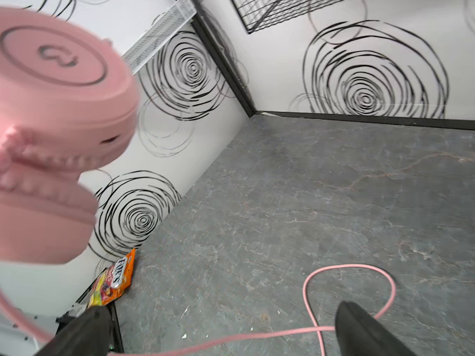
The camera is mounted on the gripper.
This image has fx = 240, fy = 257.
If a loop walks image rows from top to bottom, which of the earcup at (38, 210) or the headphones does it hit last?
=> The earcup.
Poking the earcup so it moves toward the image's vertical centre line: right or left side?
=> Left.
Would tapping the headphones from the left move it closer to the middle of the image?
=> Yes.
